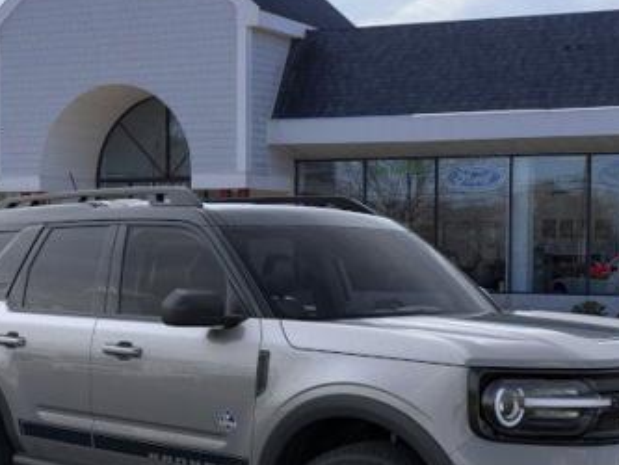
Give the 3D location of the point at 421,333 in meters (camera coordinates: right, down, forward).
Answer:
(0.48, 0.44, 5.27)

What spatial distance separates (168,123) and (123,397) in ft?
65.9

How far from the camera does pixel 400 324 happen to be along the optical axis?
18.2ft

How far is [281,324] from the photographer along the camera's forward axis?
567cm

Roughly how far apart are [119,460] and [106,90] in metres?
19.0

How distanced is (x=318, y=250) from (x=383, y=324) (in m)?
0.91

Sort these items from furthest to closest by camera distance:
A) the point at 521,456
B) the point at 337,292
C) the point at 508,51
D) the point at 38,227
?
1. the point at 508,51
2. the point at 38,227
3. the point at 337,292
4. the point at 521,456

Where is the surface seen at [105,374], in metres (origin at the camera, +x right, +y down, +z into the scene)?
(-1.06, 0.74, 6.33)

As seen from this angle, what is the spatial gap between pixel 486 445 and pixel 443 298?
1.64 metres

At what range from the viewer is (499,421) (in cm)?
495

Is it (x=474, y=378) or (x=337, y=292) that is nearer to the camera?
(x=474, y=378)

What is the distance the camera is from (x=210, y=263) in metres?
6.17

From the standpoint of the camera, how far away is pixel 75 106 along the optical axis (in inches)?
976

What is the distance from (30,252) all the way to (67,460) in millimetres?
1345

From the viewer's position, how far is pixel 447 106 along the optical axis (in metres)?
22.3

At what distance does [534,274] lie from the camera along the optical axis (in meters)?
23.5

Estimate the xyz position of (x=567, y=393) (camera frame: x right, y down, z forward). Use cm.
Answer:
(105, 65, 495)

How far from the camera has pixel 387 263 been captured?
6.55 meters

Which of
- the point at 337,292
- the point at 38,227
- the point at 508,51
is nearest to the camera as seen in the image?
the point at 337,292

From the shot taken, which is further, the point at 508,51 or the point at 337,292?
the point at 508,51

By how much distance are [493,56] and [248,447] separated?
18.0m

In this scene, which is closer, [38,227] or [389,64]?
[38,227]

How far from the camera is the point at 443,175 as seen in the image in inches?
945
